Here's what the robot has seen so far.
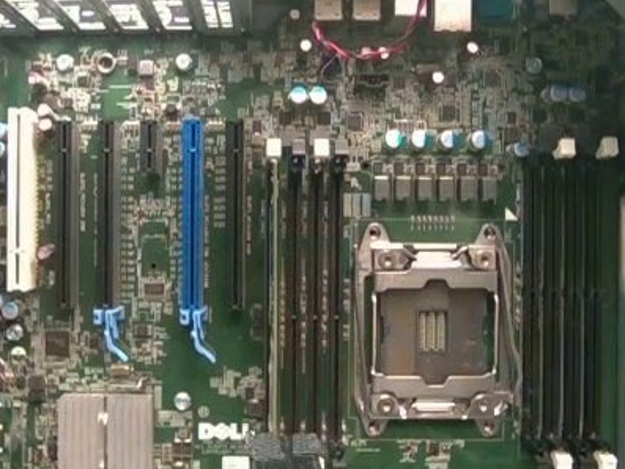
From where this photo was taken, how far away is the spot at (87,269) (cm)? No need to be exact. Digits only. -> 30
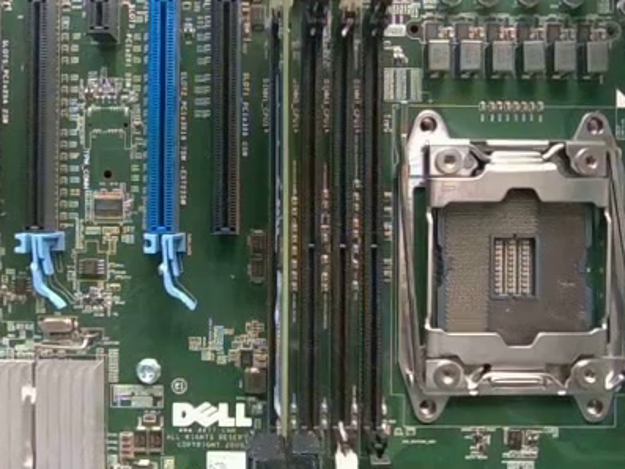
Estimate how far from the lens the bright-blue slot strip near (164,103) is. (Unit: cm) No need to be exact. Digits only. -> 20
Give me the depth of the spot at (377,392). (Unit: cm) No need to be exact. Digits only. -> 21
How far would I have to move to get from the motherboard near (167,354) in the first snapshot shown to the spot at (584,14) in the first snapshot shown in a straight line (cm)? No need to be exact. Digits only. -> 27
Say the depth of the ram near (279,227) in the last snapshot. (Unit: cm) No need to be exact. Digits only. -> 19
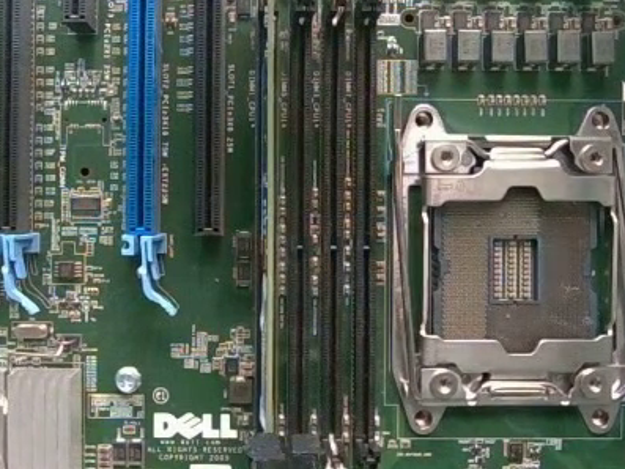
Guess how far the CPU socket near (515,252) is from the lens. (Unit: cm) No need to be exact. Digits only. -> 20
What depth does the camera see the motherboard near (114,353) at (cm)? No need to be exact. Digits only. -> 20
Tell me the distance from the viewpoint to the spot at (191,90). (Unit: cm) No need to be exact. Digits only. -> 20
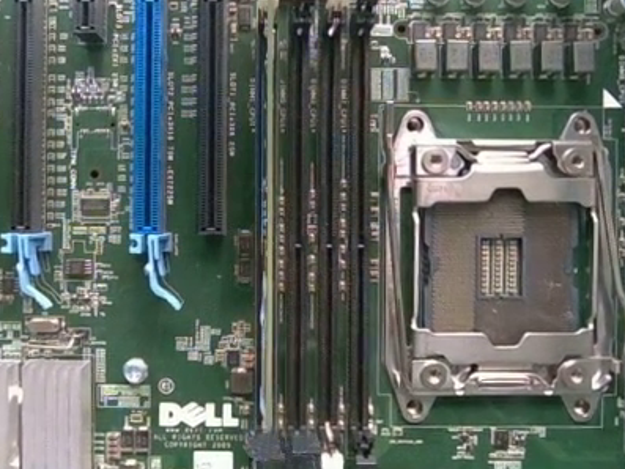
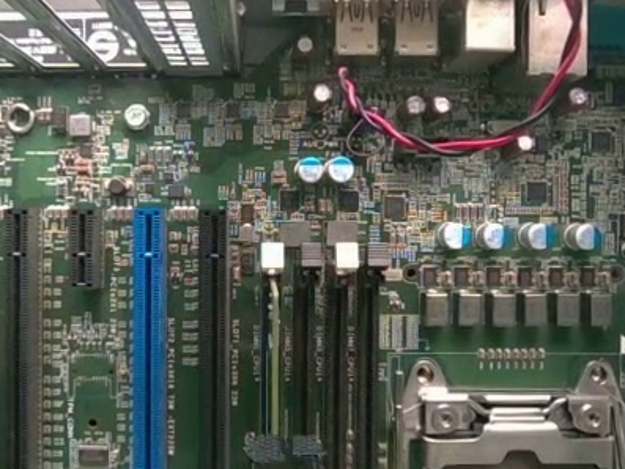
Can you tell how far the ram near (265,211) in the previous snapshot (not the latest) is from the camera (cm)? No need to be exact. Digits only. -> 21
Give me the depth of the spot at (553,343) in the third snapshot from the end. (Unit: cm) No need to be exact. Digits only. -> 20
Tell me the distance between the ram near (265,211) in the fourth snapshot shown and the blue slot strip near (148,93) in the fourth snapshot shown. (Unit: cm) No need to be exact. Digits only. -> 5
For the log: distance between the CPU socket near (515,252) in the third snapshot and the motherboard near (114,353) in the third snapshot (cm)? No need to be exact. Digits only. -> 13
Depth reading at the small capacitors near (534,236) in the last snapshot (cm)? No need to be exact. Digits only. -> 20
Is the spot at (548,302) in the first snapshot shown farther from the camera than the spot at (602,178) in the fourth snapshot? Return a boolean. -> true
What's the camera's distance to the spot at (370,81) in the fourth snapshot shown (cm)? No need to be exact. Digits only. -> 21
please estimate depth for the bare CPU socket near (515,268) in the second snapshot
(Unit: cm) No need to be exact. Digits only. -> 22
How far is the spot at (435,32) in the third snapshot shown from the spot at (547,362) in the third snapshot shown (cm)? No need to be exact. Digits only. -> 11
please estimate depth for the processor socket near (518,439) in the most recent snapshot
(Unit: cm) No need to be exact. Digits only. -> 20
